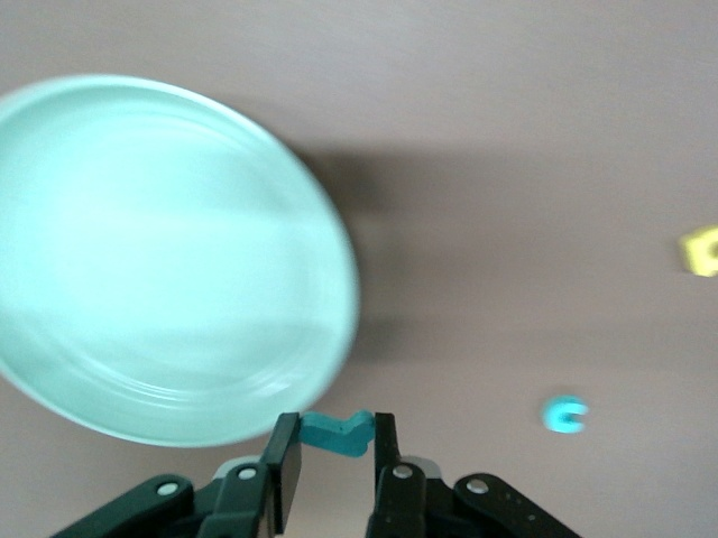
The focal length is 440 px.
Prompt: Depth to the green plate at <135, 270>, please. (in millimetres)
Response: The depth is 232 millimetres.

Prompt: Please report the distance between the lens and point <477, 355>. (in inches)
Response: Point <477, 355> sits about 10.4 inches away.

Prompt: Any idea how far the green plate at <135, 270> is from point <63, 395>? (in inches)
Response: Around 3.4 inches.

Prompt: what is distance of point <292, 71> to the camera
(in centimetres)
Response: Somewhere near 20.1 centimetres.

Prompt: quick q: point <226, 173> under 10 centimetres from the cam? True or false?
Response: false

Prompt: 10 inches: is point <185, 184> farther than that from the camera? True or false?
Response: false

